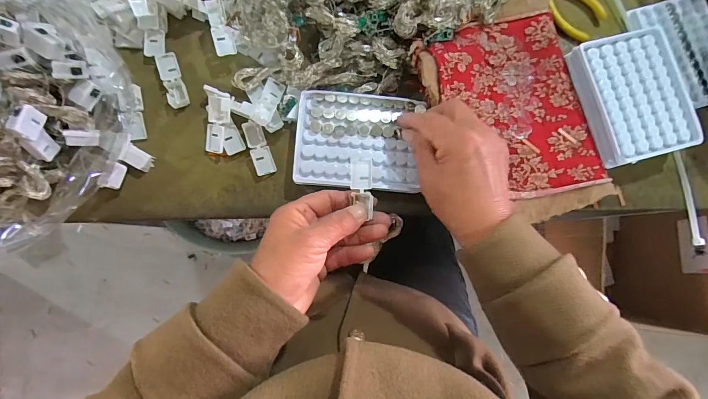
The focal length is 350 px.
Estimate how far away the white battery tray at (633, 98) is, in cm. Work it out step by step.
Edges: (611, 36), (656, 156)
Actual span ≈ 13.4 cm
Span in the image = √((656 − 611)² + (156 − 36)²) = 128 px
Depth = focal length × actual span ÷ span in the image = 350 × 13.4 ÷ 128 = 36.6 cm
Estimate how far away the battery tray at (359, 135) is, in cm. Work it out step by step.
Edges: (293, 154), (414, 163)
Actual span ≈ 12.0 cm
Span in the image = √((414 − 293)² + (163 − 154)²) = 121 px
Depth = focal length × actual span ÷ span in the image = 350 × 12.0 ÷ 121 = 34.7 cm
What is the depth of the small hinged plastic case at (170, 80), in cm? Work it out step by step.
Edges: (164, 53), (181, 108)
Actual span ≈ 5.9 cm
Span in the image = √((181 − 164)² + (108 − 53)²) = 58 px
Depth = focal length × actual span ÷ span in the image = 350 × 5.9 ÷ 58 = 35.6 cm
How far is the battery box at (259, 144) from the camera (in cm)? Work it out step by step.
Edges: (248, 120), (268, 175)
Actual span ≈ 5.8 cm
Span in the image = √((268 − 248)² + (175 − 120)²) = 59 px
Depth = focal length × actual span ÷ span in the image = 350 × 5.8 ÷ 59 = 34.4 cm
